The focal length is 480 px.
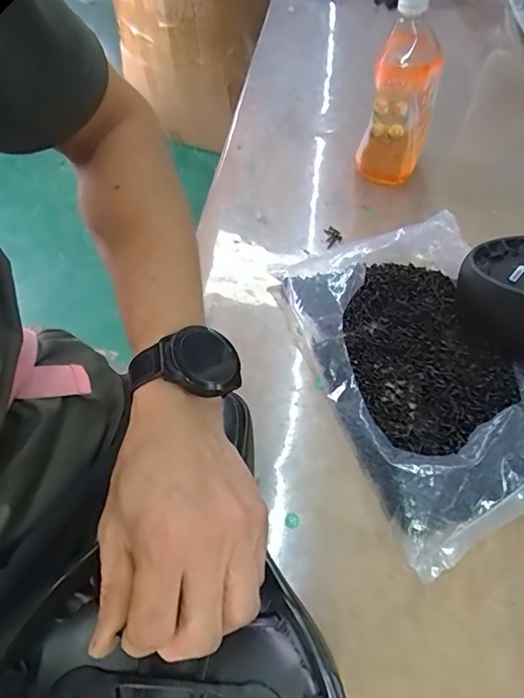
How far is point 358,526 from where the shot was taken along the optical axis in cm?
35.6

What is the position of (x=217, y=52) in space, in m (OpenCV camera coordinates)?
(-0.137, -0.928, 1.484)

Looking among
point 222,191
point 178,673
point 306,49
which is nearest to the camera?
point 178,673

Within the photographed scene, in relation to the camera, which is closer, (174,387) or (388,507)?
(174,387)

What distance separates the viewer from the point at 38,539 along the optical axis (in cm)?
42.5

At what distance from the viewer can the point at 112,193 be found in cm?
33.0

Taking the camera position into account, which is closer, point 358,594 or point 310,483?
point 358,594

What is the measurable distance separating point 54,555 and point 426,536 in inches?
12.68

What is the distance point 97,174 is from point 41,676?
31.1cm

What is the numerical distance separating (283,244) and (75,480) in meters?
0.325

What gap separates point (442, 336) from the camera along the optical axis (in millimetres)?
455

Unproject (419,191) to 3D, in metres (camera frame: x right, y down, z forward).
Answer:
(0.196, -0.195, 0.579)

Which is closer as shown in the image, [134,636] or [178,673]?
[134,636]

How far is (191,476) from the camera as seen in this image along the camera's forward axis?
9.99 inches

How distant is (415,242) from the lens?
0.493m

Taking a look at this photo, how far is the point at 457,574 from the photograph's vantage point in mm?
332

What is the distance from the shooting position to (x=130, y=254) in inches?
12.66

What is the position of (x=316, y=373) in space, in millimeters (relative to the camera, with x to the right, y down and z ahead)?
(51, 22, 438)

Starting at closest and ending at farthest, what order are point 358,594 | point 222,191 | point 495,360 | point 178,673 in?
1. point 178,673
2. point 358,594
3. point 495,360
4. point 222,191

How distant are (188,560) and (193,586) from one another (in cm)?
1.2

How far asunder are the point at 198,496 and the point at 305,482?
161 millimetres

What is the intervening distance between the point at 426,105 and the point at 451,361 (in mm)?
325

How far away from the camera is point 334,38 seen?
3.381ft
